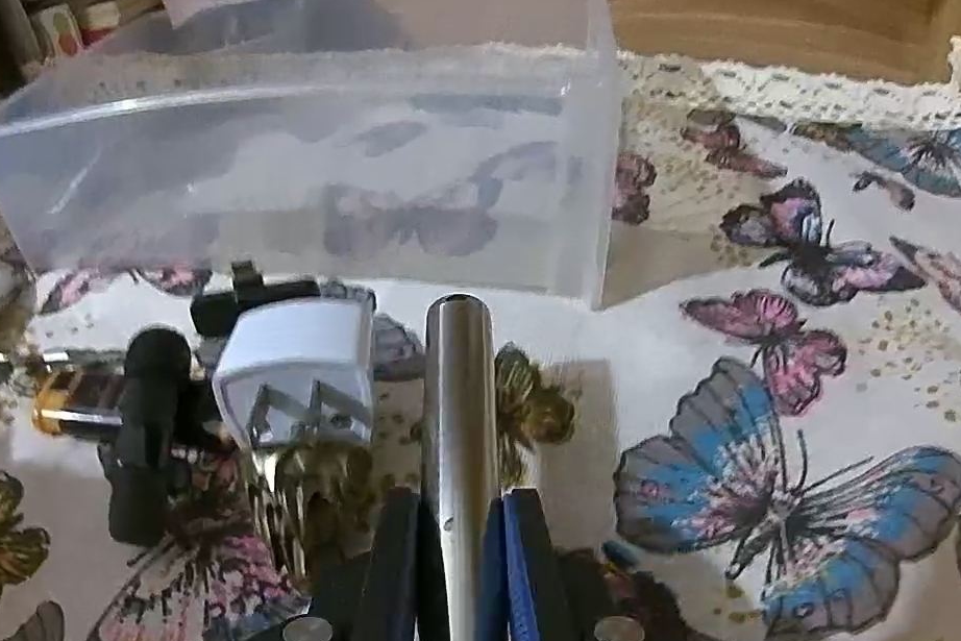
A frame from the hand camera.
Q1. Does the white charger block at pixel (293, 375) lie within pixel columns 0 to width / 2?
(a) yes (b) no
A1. (a) yes

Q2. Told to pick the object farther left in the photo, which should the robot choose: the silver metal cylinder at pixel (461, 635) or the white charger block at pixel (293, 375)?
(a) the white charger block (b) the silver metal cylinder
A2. (a) the white charger block

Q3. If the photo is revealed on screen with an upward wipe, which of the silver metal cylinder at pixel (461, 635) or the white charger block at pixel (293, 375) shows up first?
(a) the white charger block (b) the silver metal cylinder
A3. (b) the silver metal cylinder

